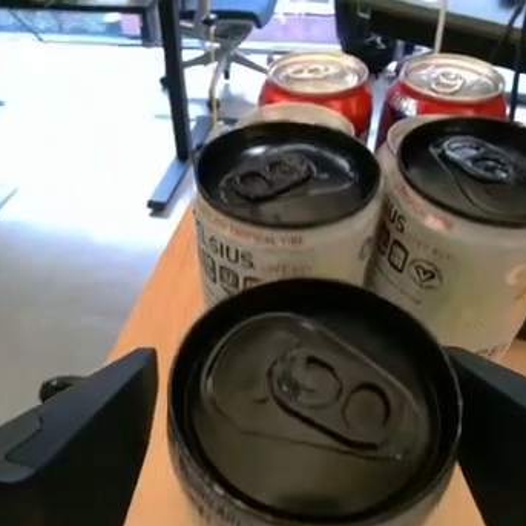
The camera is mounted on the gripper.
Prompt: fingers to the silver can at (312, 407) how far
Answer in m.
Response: 0.021

